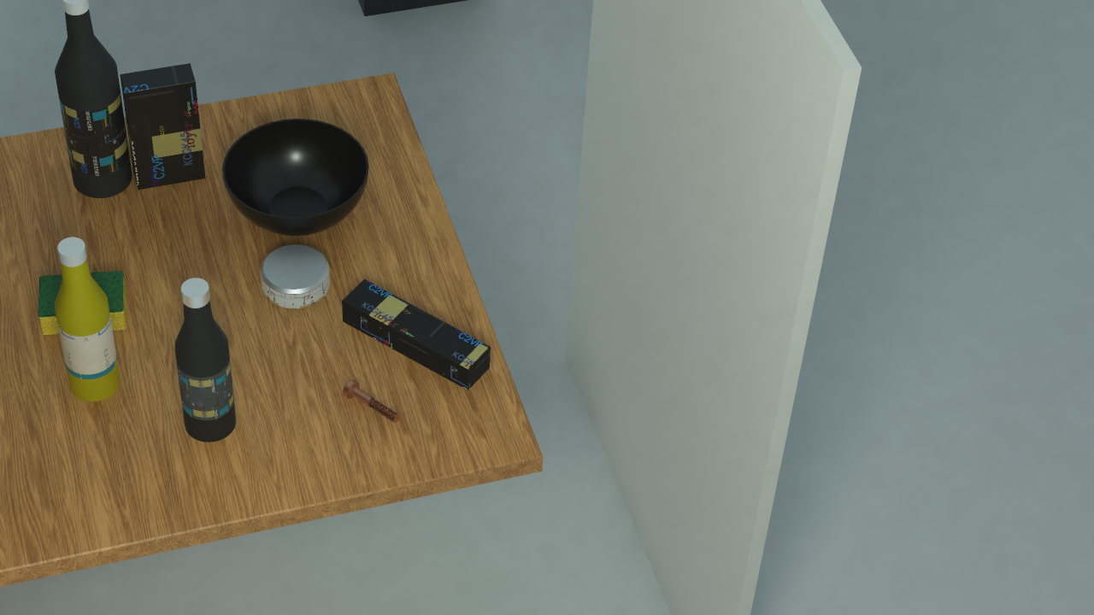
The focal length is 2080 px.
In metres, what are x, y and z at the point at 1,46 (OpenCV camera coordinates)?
(-1.034, -0.495, 3.951)

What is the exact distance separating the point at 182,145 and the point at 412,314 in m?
0.403

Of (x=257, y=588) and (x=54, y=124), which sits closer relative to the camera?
(x=257, y=588)

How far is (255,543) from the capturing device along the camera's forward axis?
319.2 cm

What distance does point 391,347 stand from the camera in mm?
2542

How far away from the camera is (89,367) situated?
7.946 feet

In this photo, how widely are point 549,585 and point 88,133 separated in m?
1.023

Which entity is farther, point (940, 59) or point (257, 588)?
point (940, 59)

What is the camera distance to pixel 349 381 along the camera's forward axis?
2.475m

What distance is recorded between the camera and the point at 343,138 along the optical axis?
270.4cm

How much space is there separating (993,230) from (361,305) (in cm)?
158.1

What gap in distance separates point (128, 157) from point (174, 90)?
0.138 meters

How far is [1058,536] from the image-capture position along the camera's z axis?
128.76 inches

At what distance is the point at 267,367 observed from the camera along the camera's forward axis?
2514 millimetres

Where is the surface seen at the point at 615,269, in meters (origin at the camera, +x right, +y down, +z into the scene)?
(0.101, -0.056, 3.072)

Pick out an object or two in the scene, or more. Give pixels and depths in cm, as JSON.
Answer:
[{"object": "bowl", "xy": [296, 176], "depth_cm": 273.0}, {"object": "can", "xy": [295, 277], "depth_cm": 257.0}]

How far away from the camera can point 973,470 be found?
11.005 feet

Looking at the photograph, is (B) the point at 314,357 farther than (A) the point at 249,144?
No
